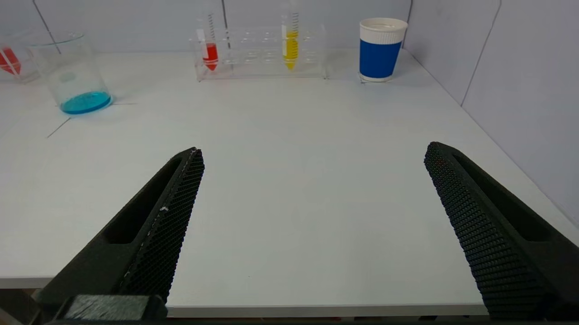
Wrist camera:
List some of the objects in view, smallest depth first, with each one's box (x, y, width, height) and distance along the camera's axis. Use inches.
clear plastic cup: [27, 32, 86, 83]; 15.5 in
blue paper cup: [359, 18, 49, 64]; 18.2 in
test tube: [282, 0, 17, 71]; 19.1 in
test tube: [202, 7, 16, 64]; 20.6 in
clear test tube rack: [190, 17, 137, 65]; 24.3 in

